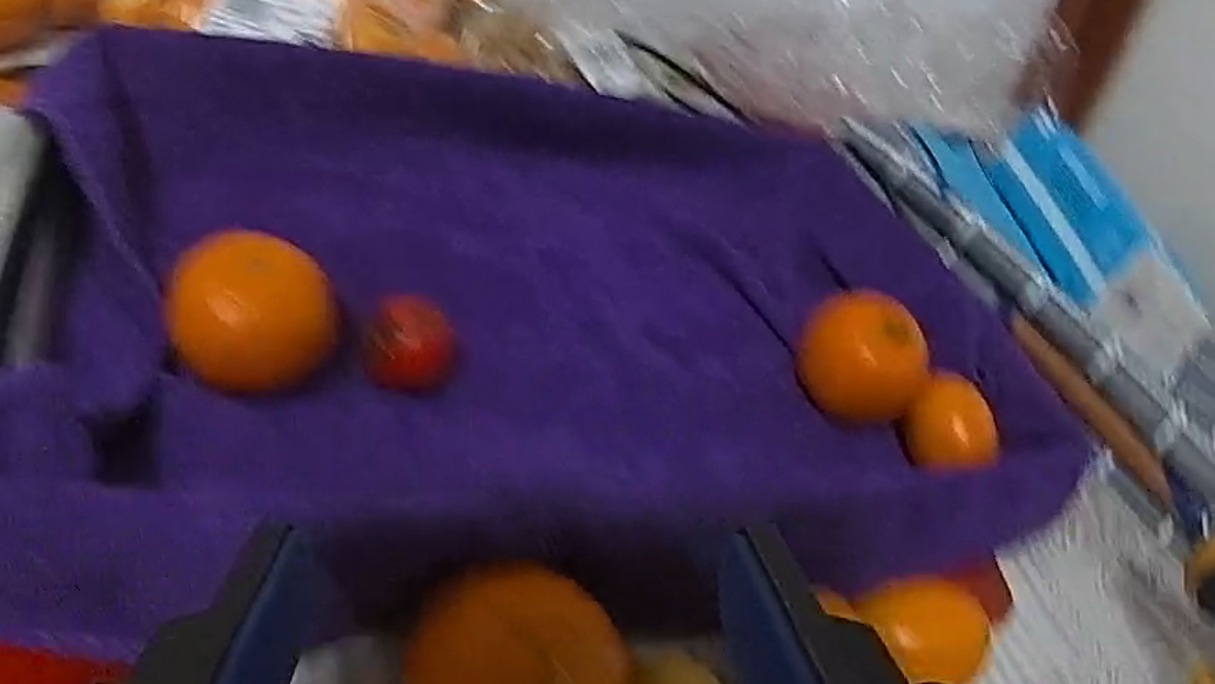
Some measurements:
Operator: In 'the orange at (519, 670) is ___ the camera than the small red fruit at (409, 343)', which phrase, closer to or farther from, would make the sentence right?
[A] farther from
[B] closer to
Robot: [B] closer to
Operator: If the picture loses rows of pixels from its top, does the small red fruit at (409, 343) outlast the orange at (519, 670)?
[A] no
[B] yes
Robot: [A] no
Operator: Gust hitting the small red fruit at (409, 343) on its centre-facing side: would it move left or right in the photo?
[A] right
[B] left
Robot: [B] left
